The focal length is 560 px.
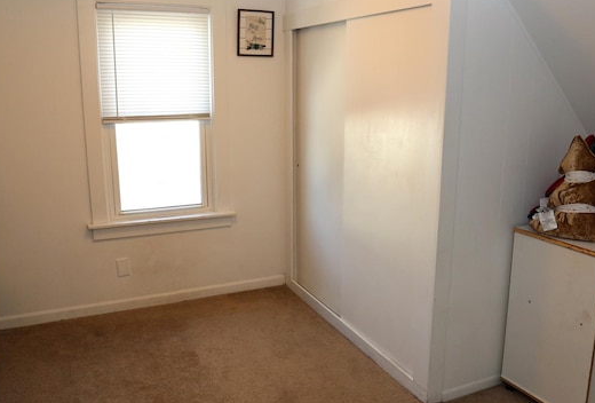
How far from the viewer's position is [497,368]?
2.79 metres

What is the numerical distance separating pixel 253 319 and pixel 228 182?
95 cm

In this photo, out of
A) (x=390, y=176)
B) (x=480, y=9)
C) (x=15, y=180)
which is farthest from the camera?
(x=15, y=180)

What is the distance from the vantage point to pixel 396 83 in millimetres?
2675

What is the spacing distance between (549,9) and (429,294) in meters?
1.31

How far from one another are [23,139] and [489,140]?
8.47 ft

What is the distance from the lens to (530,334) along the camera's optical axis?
2.61m

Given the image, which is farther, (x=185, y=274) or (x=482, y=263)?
(x=185, y=274)

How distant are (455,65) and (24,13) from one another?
2403mm

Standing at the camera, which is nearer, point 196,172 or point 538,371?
point 538,371

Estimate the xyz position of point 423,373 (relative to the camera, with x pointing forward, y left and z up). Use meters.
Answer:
(2.65, -0.60, -0.82)

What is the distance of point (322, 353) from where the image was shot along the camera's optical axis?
315 cm

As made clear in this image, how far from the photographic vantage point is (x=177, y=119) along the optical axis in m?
3.68

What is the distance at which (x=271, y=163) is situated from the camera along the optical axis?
13.0 ft

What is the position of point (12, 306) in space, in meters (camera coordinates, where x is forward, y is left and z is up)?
(3.46, 1.72, -0.63)

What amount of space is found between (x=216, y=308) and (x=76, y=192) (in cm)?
115

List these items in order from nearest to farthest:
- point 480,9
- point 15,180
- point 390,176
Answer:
point 480,9, point 390,176, point 15,180

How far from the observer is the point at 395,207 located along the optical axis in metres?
2.77

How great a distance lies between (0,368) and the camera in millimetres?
3007

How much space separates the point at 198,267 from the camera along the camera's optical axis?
391 centimetres

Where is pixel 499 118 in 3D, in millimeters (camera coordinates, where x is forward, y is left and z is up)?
(2501, -906, 372)

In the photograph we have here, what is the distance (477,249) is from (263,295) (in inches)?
71.2

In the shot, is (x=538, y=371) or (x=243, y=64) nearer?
(x=538, y=371)
